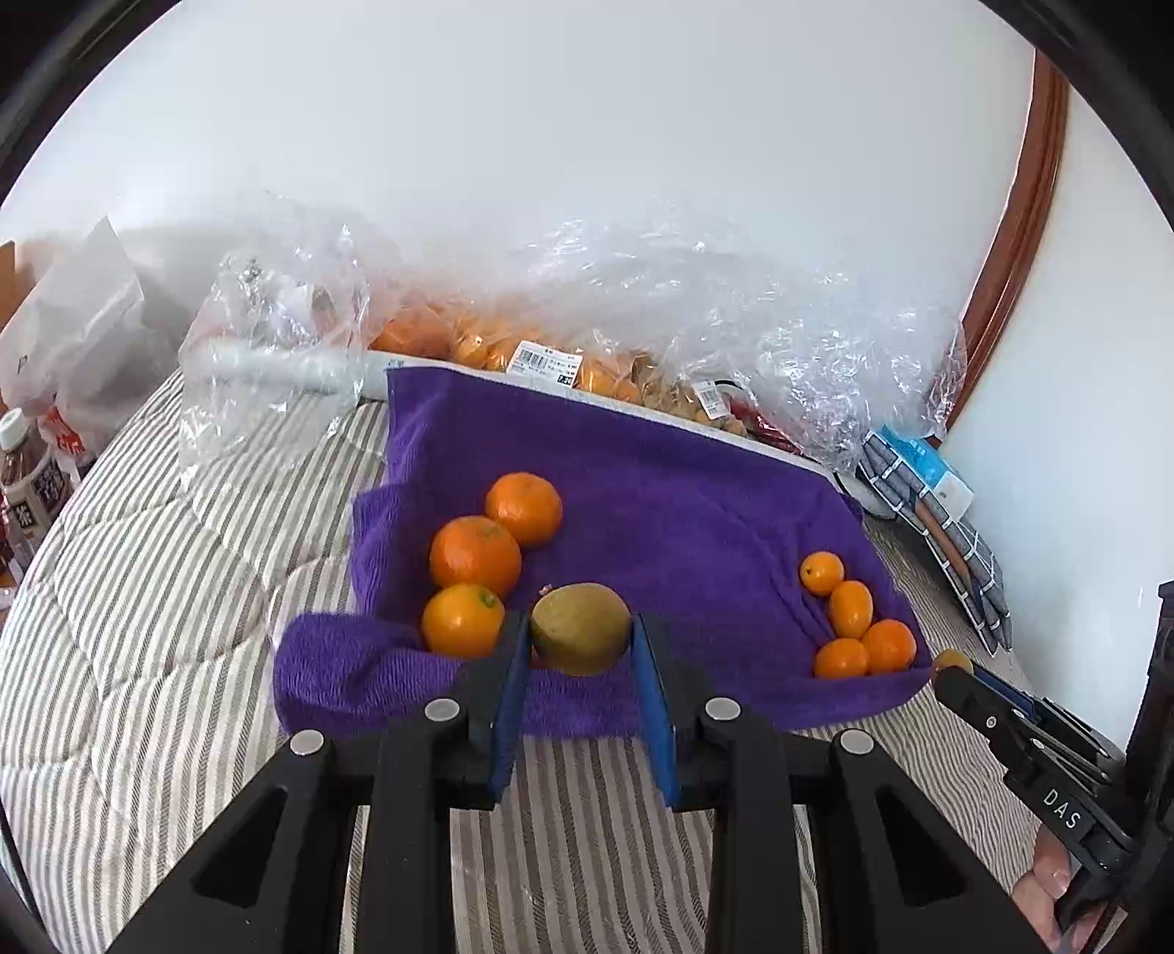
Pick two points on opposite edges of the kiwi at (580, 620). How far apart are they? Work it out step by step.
Real size: about 2.5 cm
Edges: (575, 583), (588, 675)
Size in the image = sqrt((588 - 575)^2 + (675 - 583)^2) = 93 px
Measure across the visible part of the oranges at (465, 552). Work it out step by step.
Real size: about 4.0 cm
Edges: (431, 547), (521, 562)
Size in the image = sqrt((521 - 431)^2 + (562 - 547)^2) = 91 px
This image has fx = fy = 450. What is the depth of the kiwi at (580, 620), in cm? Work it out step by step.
Distance from the camera = focal length * real size / size in the image = 450 * 2.5 / 93 = 12.1 cm
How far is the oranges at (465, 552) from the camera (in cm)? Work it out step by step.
Distance from the camera = focal length * real size / size in the image = 450 * 4.0 / 91 = 19.8 cm
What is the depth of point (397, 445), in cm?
23.3
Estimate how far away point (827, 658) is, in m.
0.22
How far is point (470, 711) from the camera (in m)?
0.08
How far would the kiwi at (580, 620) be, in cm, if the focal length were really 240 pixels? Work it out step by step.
Distance from the camera = focal length * real size / size in the image = 240 * 2.5 / 93 = 6.5 cm
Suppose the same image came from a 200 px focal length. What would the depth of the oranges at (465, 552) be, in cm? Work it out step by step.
Distance from the camera = focal length * real size / size in the image = 200 * 4.0 / 91 = 8.8 cm
